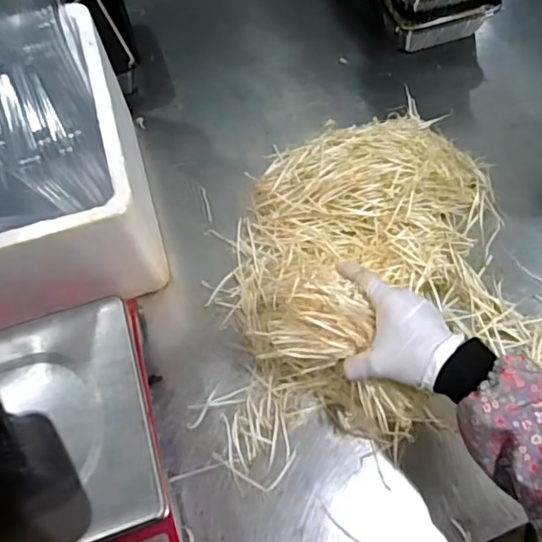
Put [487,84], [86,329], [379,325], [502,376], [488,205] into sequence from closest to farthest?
[502,376], [379,325], [86,329], [488,205], [487,84]

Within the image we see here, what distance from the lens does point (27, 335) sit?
0.578m

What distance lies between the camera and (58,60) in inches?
21.15

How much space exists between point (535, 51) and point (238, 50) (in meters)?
0.488

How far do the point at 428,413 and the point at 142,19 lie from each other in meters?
0.768

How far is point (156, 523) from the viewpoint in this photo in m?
0.522

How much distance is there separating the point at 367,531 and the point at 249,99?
609 millimetres

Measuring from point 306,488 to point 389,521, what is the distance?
0.299 ft

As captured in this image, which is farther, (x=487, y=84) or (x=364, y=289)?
(x=487, y=84)

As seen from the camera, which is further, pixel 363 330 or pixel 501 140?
pixel 501 140

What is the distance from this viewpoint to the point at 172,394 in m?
0.663

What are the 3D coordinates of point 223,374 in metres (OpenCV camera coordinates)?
(-0.054, 0.118, 0.665)

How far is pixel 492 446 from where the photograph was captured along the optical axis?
43.1 cm

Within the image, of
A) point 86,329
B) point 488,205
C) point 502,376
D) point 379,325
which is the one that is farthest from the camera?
point 488,205

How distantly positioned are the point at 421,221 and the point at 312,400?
0.851 ft

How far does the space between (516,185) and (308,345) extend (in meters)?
0.426

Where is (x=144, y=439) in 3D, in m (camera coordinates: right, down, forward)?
(-0.116, 0.154, 0.536)

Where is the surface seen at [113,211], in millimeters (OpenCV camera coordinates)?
(-149, -59, 526)

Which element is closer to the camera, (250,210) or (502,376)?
(502,376)

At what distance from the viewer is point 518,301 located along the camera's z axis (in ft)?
2.230

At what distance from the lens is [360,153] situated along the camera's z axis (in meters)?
0.682

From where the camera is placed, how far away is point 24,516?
0.510 metres

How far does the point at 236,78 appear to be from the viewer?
85.4cm
